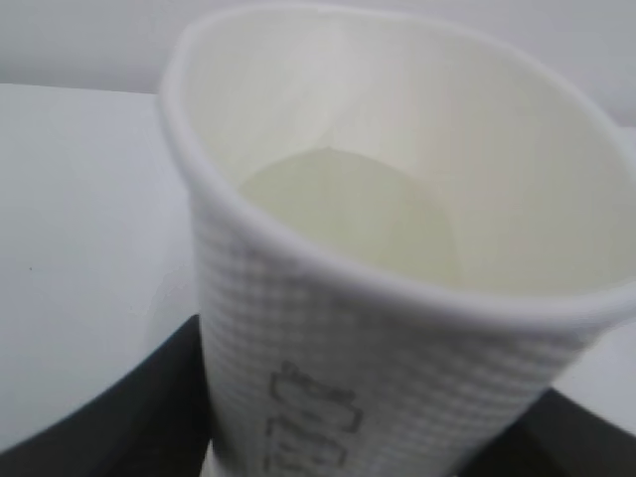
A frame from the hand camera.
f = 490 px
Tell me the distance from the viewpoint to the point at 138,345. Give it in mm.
Approximately 170 millimetres
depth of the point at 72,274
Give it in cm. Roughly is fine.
Approximately 19 centimetres
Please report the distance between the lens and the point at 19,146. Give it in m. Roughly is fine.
Approximately 0.24 metres
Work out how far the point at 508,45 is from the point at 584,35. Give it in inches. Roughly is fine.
Approximately 2 inches
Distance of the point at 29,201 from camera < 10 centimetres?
Nope
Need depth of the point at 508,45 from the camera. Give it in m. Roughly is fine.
Approximately 0.33 metres
